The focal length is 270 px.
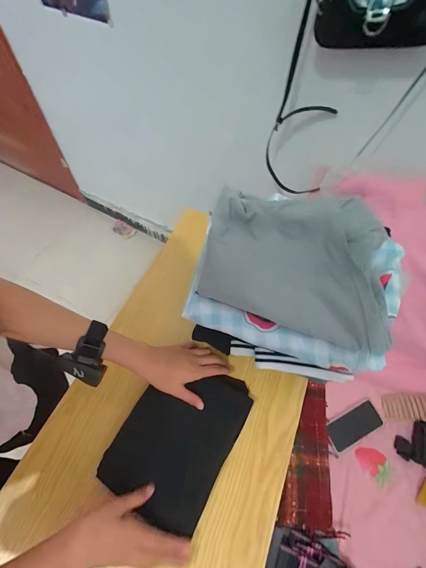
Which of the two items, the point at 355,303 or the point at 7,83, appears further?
the point at 7,83

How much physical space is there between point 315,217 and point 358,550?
2.541 feet

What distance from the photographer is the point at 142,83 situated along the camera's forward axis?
93.2cm

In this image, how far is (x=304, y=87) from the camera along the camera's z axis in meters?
0.61

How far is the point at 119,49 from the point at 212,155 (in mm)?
447

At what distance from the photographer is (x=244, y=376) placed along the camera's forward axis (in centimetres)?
50.6

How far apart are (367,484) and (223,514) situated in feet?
1.60

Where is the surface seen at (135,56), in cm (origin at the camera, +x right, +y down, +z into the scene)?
(-24.8, -72.9, 85.3)

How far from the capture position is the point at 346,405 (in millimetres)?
755

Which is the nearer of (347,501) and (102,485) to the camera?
(102,485)

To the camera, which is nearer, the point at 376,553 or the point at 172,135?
the point at 376,553

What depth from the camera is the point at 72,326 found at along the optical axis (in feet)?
1.22

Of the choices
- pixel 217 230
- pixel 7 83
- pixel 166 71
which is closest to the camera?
pixel 217 230

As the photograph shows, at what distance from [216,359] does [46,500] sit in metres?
0.33

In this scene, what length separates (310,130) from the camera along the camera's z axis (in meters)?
0.73

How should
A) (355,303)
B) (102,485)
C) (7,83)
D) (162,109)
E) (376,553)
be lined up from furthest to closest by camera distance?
(7,83) > (162,109) > (376,553) > (102,485) > (355,303)

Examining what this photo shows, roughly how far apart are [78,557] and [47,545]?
0.145 feet

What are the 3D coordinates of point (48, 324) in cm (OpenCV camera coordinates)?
(-22.2, 5.5, 36.0)

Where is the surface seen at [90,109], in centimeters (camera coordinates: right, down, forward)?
(-54.1, -77.3, 117.6)

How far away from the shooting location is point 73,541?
309 mm

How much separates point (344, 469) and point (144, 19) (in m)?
1.29

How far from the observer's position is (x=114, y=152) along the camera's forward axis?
127.4 centimetres

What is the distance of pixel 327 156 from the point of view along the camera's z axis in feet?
2.56
